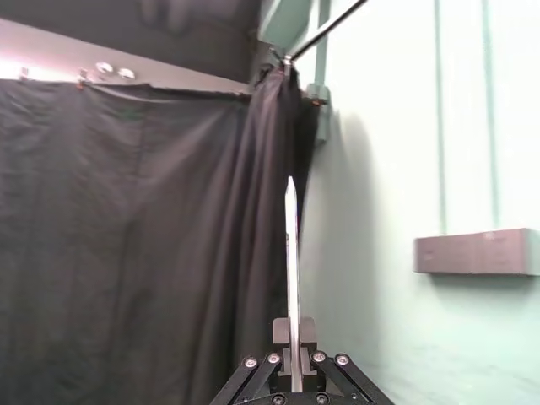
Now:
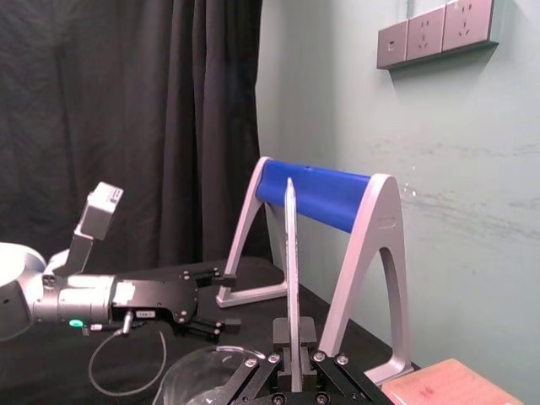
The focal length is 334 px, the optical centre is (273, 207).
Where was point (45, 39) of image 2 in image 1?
[121, 216]
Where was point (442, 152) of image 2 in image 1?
[498, 376]
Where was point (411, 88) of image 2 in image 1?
[453, 297]
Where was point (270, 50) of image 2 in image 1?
[312, 228]
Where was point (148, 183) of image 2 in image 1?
[183, 355]
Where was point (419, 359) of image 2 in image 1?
out of view
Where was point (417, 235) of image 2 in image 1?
out of view
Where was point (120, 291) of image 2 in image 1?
out of view
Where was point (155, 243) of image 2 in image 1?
out of view
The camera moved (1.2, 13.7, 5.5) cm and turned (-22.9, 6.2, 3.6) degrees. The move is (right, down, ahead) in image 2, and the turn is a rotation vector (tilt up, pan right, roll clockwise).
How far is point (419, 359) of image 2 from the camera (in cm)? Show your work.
In image 1: out of view, so can't triangulate
Depth by eye ≈ 79.2 cm
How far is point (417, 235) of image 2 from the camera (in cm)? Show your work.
In image 1: out of view, so can't triangulate
Depth by eye ≈ 77.1 cm
